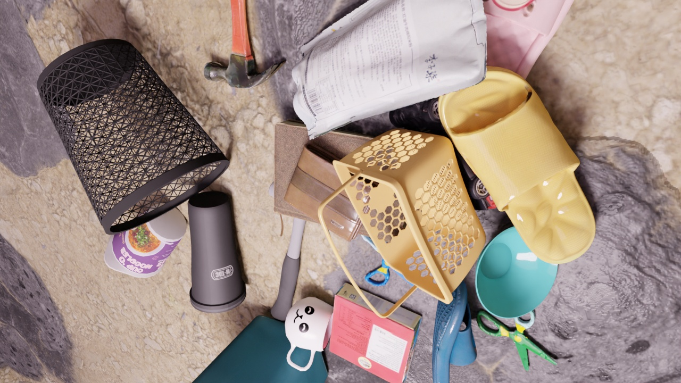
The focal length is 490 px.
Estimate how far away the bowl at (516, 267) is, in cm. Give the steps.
Endpoints: (534, 254), (485, 309)
Real size ≈ 9.5 cm
Apparent size = √((534 - 485)² + (309 - 254)²) = 74 px
Depth = focal length · real size / apparent size = 490 · 9.5 / 74 = 62.9 cm
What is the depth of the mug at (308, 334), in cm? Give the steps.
Endpoints: (310, 296), (304, 371)
Real size ≈ 13.1 cm
Apparent size = √((310 - 304)² + (371 - 296)²) = 75 px
Depth = focal length · real size / apparent size = 490 · 13.1 / 75 = 85.6 cm
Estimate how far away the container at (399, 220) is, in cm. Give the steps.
Endpoints: (385, 132), (448, 304)
Real size ≈ 21.2 cm
Apparent size = √((448 - 385)² + (304 - 132)²) = 183 px
Depth = focal length · real size / apparent size = 490 · 21.2 / 183 = 56.8 cm
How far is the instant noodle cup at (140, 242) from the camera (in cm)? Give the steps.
Endpoints: (104, 261), (187, 225)
Real size ≈ 17.8 cm
Apparent size = √((187 - 104)² + (261 - 225)²) = 90 px
Depth = focal length · real size / apparent size = 490 · 17.8 / 90 = 96.9 cm
